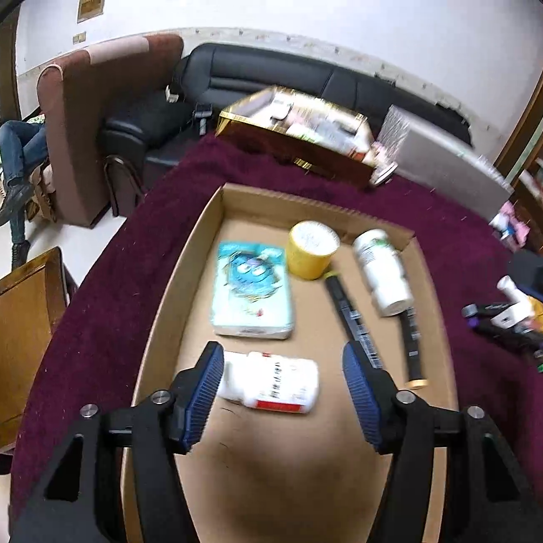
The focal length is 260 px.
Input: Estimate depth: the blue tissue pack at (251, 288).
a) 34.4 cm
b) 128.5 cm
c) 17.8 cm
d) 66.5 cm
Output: c
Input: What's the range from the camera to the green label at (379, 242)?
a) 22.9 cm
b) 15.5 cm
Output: a
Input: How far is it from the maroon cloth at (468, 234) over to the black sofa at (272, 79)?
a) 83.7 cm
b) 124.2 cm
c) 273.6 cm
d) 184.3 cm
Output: b
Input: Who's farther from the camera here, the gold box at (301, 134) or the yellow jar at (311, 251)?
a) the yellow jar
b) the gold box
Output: b
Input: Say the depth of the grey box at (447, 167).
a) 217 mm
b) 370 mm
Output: b
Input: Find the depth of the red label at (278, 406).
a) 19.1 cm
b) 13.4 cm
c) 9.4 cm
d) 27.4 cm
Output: b
